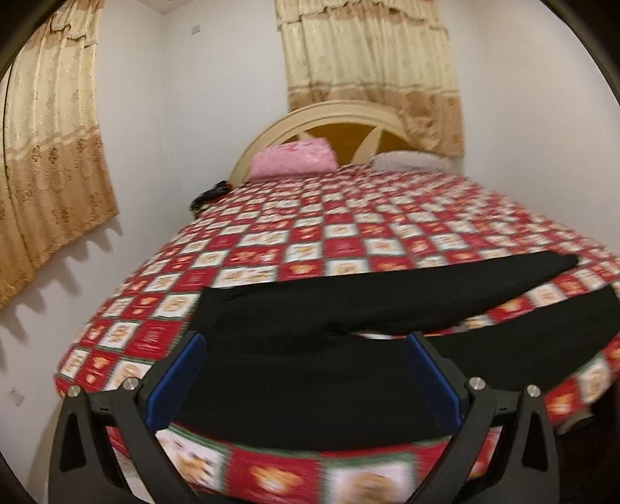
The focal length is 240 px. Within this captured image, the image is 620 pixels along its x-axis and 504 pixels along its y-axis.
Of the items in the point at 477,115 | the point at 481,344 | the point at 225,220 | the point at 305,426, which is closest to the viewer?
the point at 305,426

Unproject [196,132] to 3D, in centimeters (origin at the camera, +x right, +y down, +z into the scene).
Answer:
(-94.3, -116.8, 170.1)

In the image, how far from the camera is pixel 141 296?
1.518 feet

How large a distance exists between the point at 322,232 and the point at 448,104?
1817 millimetres

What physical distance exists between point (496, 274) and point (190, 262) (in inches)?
27.65

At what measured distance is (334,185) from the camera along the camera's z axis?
1.125 metres

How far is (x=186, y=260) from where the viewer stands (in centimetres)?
59.7

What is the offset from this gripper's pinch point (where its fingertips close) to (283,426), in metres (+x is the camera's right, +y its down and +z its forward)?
(-0.019, 0.127, 0.067)

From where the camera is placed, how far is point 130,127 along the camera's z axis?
1159mm

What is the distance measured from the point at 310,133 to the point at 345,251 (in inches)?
58.44

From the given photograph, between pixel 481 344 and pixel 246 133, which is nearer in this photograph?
pixel 481 344

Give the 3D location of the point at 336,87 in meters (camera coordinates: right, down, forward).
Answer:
(0.259, -1.391, 1.466)

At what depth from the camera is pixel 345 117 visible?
5.070 feet

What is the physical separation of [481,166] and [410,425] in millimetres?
2290

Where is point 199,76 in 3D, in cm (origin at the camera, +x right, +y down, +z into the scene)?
(-90.7, -165.5, 143.6)

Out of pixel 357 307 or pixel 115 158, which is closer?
pixel 357 307

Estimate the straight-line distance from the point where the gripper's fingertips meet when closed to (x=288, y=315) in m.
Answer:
0.209

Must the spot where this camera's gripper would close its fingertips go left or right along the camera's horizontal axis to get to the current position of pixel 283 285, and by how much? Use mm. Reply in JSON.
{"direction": "left", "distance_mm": 34}

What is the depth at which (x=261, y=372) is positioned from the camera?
0.248 meters

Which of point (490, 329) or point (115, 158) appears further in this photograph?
point (115, 158)

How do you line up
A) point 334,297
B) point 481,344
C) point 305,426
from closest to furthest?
point 305,426, point 481,344, point 334,297

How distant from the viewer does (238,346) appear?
28.9 cm

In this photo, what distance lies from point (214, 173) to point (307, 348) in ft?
6.569

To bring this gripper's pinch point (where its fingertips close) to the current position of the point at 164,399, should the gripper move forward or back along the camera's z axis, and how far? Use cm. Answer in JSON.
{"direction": "back", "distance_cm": 6.3}

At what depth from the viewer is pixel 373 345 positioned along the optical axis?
273 mm

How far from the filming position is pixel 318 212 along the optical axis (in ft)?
2.601

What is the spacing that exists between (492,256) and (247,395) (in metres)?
0.553
